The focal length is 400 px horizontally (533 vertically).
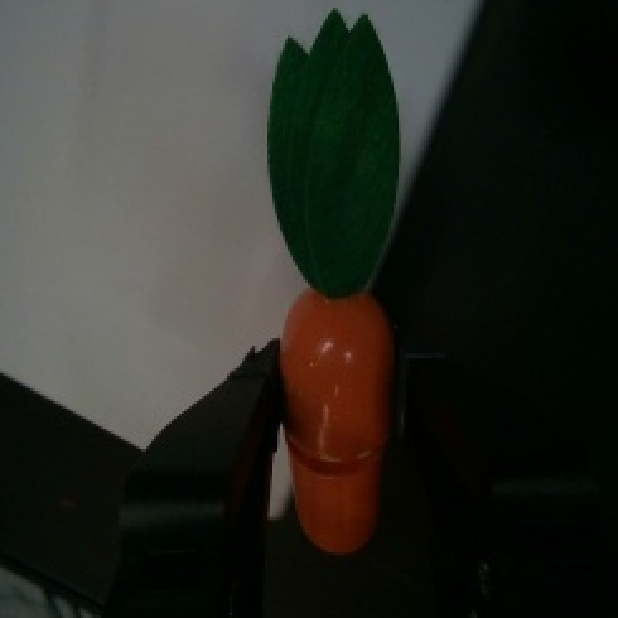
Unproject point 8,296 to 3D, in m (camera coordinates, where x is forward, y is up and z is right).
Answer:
(0.180, 0.004, -0.137)

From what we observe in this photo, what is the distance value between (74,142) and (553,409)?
7.90 inches

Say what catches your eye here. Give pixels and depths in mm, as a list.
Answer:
- carrot (341, 364): 103 mm

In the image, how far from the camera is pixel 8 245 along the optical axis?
17.4 centimetres

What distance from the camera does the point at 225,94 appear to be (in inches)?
5.50

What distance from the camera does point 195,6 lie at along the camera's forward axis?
13.5 centimetres

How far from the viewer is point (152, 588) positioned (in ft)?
0.223

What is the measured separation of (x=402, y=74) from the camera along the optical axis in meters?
0.128

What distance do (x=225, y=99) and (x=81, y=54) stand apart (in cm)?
6.0

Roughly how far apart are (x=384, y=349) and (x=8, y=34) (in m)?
0.167

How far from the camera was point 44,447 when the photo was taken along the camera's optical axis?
0.192 m

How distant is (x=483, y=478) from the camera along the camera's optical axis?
0.074m

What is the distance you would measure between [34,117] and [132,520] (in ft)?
0.476

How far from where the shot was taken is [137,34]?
143 millimetres

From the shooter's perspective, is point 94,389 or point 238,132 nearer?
point 238,132

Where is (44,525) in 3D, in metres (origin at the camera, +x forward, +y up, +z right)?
(0.204, -0.084, -0.138)

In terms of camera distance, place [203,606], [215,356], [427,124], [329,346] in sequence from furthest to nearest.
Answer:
[215,356] → [427,124] → [329,346] → [203,606]

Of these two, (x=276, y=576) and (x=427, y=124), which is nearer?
(x=427, y=124)
